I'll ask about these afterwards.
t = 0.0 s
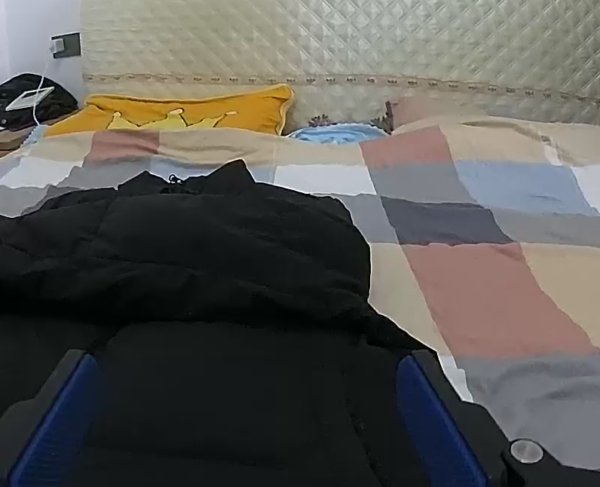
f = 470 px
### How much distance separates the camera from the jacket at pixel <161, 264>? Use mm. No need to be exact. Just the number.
406

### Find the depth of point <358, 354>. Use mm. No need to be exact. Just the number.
375

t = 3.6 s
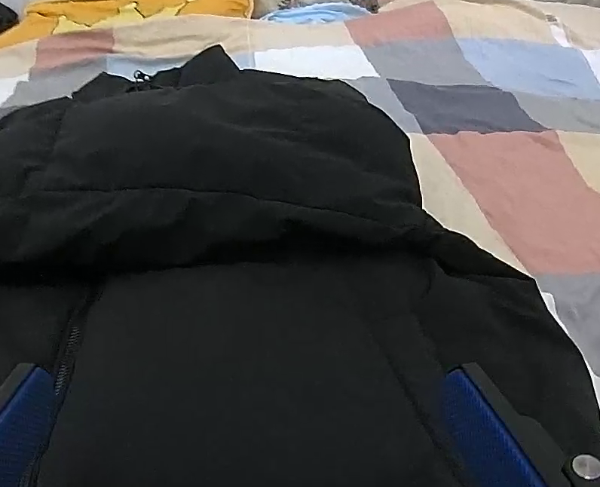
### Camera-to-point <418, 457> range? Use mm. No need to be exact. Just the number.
181

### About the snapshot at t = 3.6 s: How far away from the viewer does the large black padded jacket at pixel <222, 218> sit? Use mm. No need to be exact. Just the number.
284

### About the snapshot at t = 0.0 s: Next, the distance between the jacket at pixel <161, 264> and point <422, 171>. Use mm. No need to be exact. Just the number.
612

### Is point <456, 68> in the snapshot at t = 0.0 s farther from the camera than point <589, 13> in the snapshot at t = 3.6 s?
yep

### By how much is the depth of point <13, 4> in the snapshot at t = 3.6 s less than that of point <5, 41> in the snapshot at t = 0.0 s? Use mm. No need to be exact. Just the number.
298

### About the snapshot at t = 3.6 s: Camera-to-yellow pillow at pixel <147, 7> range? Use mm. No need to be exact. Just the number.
843

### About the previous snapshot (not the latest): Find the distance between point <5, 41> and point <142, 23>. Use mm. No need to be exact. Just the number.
743

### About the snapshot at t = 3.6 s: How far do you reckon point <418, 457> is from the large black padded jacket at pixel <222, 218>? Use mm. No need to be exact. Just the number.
179

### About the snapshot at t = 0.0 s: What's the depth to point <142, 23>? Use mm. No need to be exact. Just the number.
1233

